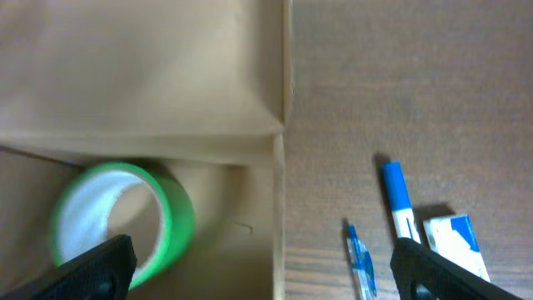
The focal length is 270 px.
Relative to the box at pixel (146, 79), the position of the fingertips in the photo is lower.
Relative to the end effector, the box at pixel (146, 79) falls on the left.
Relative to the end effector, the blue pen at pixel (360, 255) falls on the right.
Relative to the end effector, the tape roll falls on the left.
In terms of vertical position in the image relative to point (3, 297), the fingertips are further up.
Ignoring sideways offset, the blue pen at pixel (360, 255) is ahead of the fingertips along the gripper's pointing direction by 88mm.
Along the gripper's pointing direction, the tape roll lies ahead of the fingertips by 107mm.
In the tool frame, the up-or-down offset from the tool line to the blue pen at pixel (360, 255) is 94mm down.
